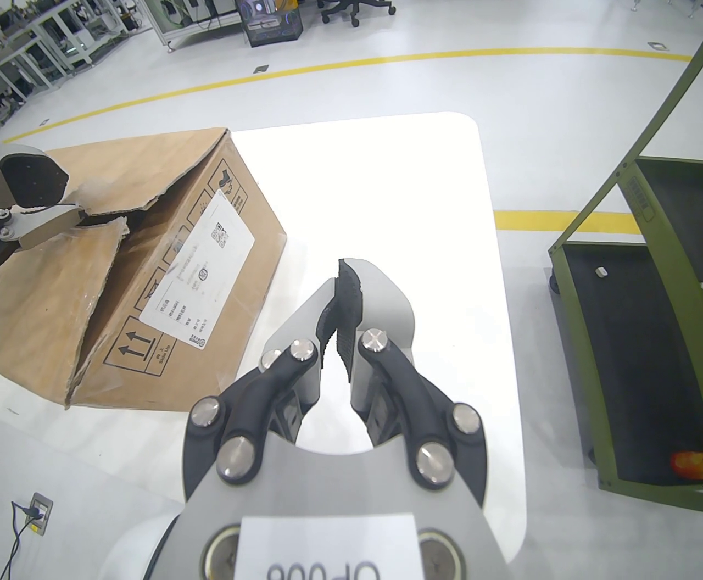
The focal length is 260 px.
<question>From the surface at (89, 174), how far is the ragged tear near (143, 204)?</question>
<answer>distance from the surface at (89, 174) to the ragged tear near (143, 204) is roughly 13.8 cm</answer>
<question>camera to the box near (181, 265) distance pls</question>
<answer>The estimated depth of the box near (181, 265) from the camera is 20.9 cm.</answer>
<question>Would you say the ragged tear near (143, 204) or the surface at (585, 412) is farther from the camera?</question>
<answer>Checking the ragged tear near (143, 204) against the surface at (585, 412), the farther from the camera turns out to be the surface at (585, 412).</answer>
